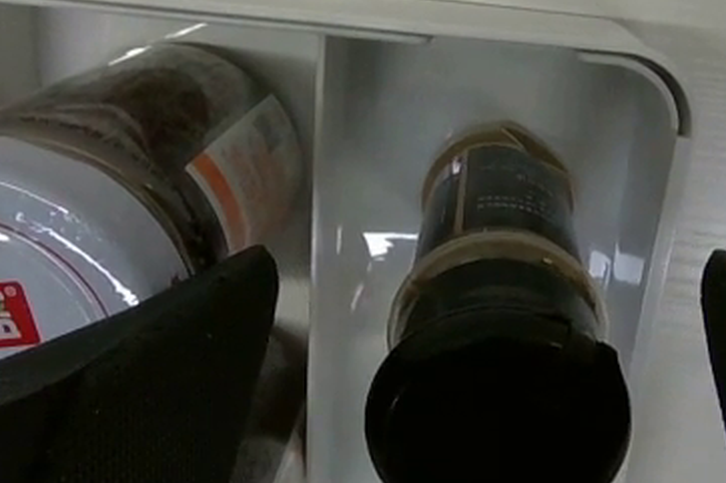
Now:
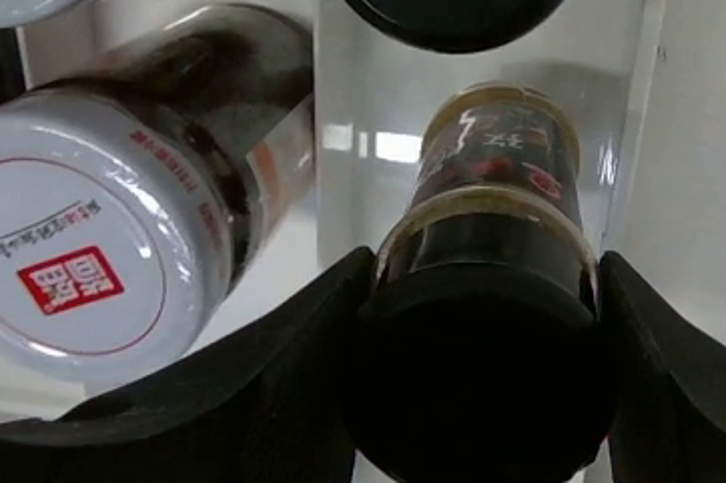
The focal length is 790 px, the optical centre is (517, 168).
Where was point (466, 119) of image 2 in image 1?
hidden
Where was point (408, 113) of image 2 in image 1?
hidden
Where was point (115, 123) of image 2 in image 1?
out of view
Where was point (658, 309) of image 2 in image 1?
on the gripper
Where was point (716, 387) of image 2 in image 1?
on the gripper
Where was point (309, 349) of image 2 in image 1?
on the gripper
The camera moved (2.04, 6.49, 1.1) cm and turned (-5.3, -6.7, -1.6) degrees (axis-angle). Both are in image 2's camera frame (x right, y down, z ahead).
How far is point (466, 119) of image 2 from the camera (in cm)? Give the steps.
In image 1: hidden, so can't triangulate
Depth ~ 18.1 cm
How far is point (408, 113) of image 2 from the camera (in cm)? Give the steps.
In image 1: hidden, so can't triangulate
Depth ~ 23.4 cm
